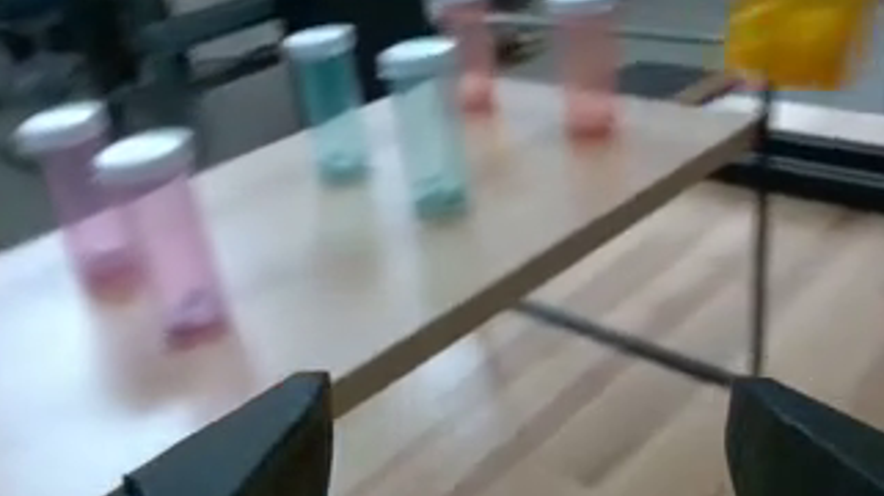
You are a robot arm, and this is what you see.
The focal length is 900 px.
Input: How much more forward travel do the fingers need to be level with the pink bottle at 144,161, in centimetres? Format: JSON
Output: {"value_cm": 15.3}
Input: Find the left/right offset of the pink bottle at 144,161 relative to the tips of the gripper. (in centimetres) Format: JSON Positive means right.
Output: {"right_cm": -10.3}
